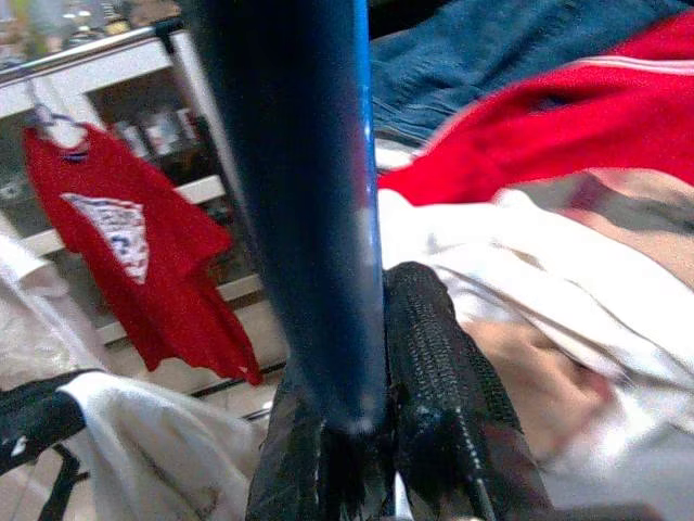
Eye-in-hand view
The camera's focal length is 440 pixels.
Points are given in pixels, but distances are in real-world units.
Prompt: I'm wondering how far point (46,60) is from point (247,370).
Response: Measured point to point, point (247,370) and point (46,60) are 31.7 inches apart.

Prompt: Tell me if point (30,305) is nearer to the camera than 68 inches. (Y/N)
Response: Y.

Prompt: Is it point (528,240) or point (90,174) that's farther from the camera?
Response: Looking at point (528,240) and point (90,174), the one further back is point (90,174).

Prompt: At what distance from the camera does point (531,461) appear?
Response: In this image, the depth of point (531,461) is roughly 2.4 inches.

Prompt: What depth does the camera see point (46,60) at?
Response: The camera's distance to point (46,60) comes out to 36.1 inches.

Prompt: What's the distance to point (529,334) from the camera position?
Response: Point (529,334) appears at a camera distance of 6.3 inches.

Prompt: Quick one: depth of point (247,370)?
Response: Point (247,370) sits 40.4 inches from the camera.

